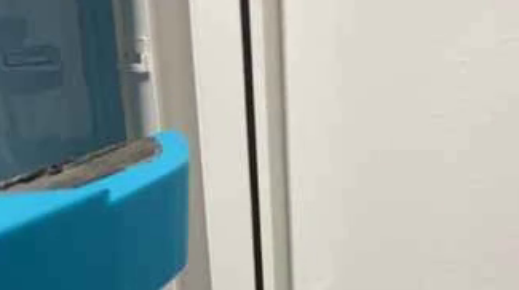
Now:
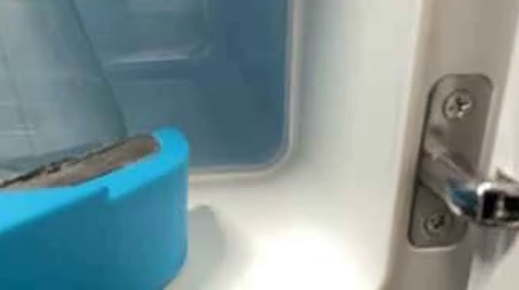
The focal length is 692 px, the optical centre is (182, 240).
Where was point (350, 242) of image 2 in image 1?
out of view
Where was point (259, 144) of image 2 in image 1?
out of view
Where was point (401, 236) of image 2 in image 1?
out of view
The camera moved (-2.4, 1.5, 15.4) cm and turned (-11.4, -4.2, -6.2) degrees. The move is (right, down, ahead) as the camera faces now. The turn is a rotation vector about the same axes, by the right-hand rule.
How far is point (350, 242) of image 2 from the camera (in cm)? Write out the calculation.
Same point in image 1: out of view, so can't triangulate
Depth: about 15.9 cm
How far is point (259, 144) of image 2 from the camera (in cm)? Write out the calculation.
Same point in image 1: out of view, so can't triangulate
Depth: about 21.9 cm
